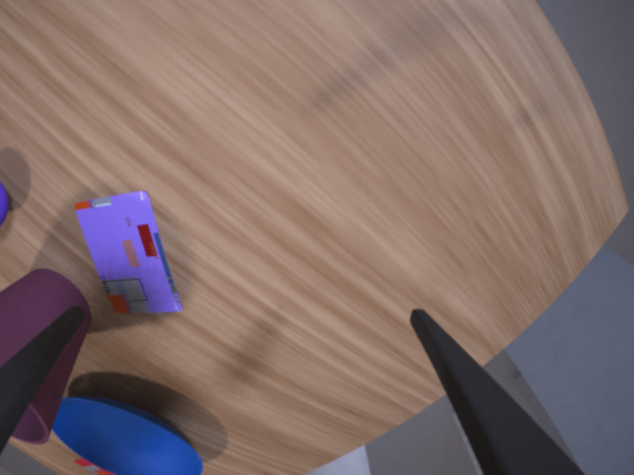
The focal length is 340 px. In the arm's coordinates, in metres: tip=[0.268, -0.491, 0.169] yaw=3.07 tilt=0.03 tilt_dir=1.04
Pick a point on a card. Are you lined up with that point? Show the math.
Card: pixel (129, 253)
Spot straight below the gripper: (256, 205)
Gap right in the picture: about -0.082 m
Gap up in the picture: about -0.033 m
Picture right, in the arm's axes = (cos(yaw), sin(yaw)) = (cos(3.07), sin(3.07)) = (-0.997, 0.072)
Picture up, in the arm's axes = (-sin(yaw), cos(yaw)) = (-0.072, -0.997)
Move = gap right * picture right + gap up * picture up = -0.082 * (-0.997, 0.072) + (-0.033) * (-0.072, -0.997) = (0.084, 0.027) m
Target = tip + move = (0.268, -0.491) + (0.084, 0.027) = (0.352, -0.464) m
Length of the move = sqrt(0.084^2 + 0.027^2) = 0.088 m
Lined up (within 0.02 m)? 0.088 >= 0.02, so no
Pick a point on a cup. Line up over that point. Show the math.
Cup: pixel (6, 336)
Spot straight below the gripper: (256, 205)
Gap right in the picture: about -0.135 m
Gap up in the picture: about -0.047 m
Picture right, in the arm's axes = (cos(yaw), sin(yaw)) = (cos(3.07), sin(3.07)) = (-0.997, 0.072)
Picture up, in the arm's axes = (-sin(yaw), cos(yaw)) = (-0.072, -0.997)
Move = gap right * picture right + gap up * picture up = -0.135 * (-0.997, 0.072) + (-0.047) * (-0.072, -0.997) = (0.138, 0.037) m
Target = tip + move = (0.268, -0.491) + (0.138, 0.037) = (0.406, -0.454) m
Length of the move = sqrt(0.138^2 + 0.037^2) = 0.143 m
Lined up already (within 0.02 m)? 0.143 >= 0.02, so no
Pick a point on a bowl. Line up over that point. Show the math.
Bowl: pixel (123, 438)
Spot straight below the gripper: (256, 205)
Gap right in the picture: about -0.151 m
Gap up in the picture: about -0.265 m
Picture right, in the arm's axes = (cos(yaw), sin(yaw)) = (cos(3.07), sin(3.07)) = (-0.997, 0.072)
Picture up, in the arm's axes = (-sin(yaw), cos(yaw)) = (-0.072, -0.997)
Move = gap right * picture right + gap up * picture up = -0.151 * (-0.997, 0.072) + (-0.265) * (-0.072, -0.997) = (0.170, 0.253) m
Target = tip + move = (0.268, -0.491) + (0.170, 0.253) = (0.438, -0.238) m
Length of the move = sqrt(0.170^2 + 0.253^2) = 0.305 m
Lined up already (within 0.02 m)? 0.305 >= 0.02, so no
